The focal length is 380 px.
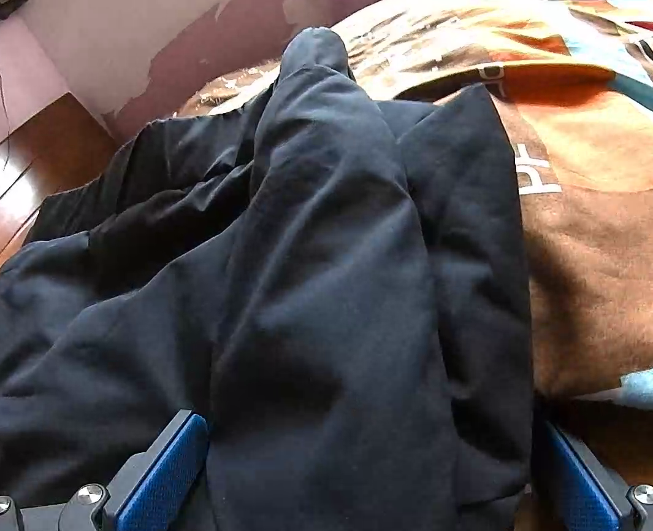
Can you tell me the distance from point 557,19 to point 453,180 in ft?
0.942

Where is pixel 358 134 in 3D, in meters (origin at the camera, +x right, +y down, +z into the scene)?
(0.009, -0.040, 0.108)

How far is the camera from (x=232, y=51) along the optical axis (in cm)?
109.4

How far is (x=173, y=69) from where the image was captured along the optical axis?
1.147 m

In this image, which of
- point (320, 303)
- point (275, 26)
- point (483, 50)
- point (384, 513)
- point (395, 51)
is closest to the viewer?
point (384, 513)

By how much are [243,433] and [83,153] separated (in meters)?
1.467

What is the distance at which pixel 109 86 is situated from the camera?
1.191m

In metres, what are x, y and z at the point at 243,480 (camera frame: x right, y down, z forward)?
(-0.022, 0.052, 0.080)

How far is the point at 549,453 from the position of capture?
0.078 meters

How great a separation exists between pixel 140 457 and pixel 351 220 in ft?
0.274

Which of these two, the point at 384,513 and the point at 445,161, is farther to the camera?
the point at 445,161

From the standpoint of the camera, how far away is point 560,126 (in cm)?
13.9

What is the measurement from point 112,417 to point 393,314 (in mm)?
105

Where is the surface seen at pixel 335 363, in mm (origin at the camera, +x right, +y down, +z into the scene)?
(2, 21, 80)

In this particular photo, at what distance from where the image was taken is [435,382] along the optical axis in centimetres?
7.8

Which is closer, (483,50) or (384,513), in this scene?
(384,513)

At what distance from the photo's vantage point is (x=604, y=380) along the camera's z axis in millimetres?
70

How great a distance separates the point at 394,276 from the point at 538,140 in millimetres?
103

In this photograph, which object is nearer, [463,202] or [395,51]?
[463,202]

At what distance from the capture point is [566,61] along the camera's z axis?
0.523 feet

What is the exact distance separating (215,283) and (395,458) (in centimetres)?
8.2

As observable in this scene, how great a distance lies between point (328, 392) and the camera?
0.079 meters

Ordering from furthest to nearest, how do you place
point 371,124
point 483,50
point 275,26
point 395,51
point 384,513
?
point 275,26 → point 395,51 → point 483,50 → point 371,124 → point 384,513
